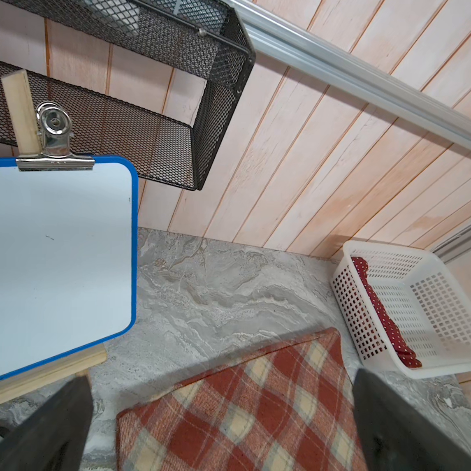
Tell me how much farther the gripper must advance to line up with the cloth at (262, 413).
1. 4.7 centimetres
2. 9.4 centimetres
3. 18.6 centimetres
3. 18.6 centimetres
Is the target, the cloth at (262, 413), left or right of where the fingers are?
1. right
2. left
1. right
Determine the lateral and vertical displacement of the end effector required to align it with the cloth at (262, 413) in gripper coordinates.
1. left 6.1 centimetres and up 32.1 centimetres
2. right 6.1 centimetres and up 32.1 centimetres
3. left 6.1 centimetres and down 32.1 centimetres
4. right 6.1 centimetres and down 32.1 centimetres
4. right 6.1 centimetres and down 32.1 centimetres
